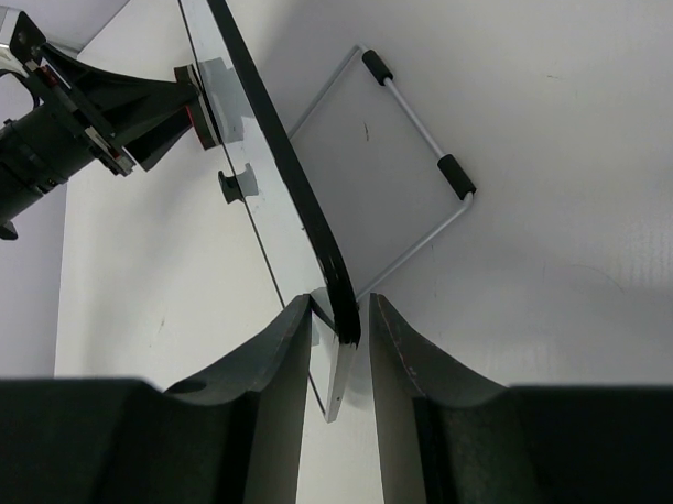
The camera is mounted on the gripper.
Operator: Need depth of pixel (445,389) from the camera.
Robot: 7.2cm
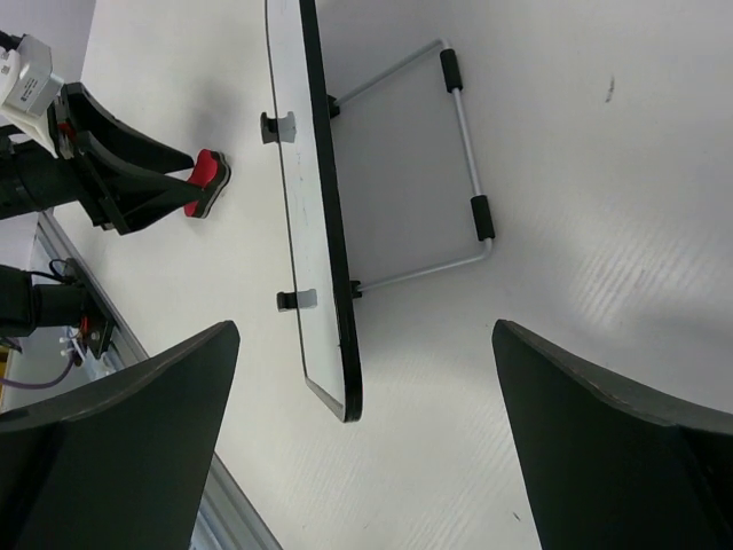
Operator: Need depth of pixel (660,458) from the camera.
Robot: 6.6cm
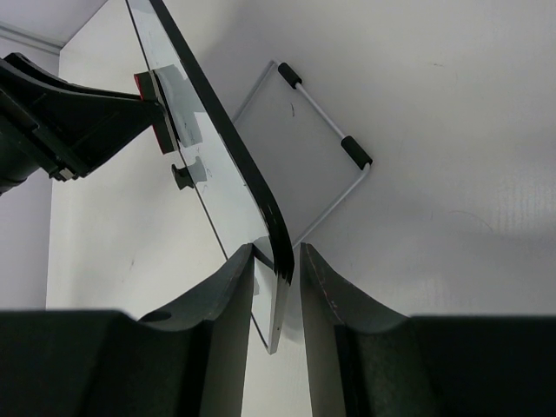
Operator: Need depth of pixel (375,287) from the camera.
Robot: 23.3cm
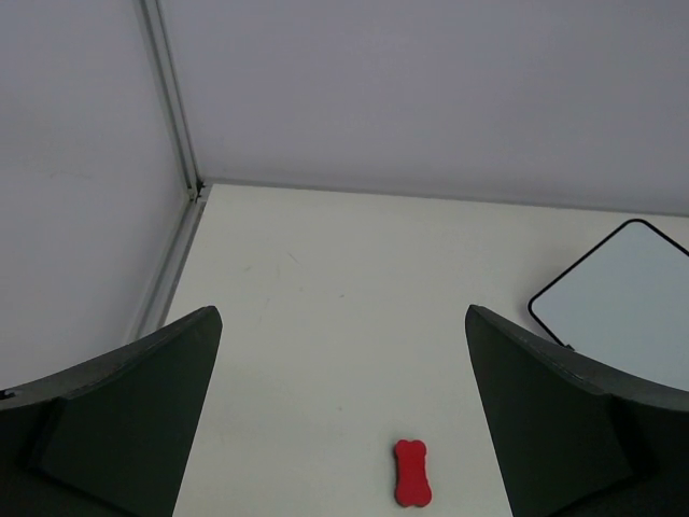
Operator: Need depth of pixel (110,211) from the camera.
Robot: 56.1cm
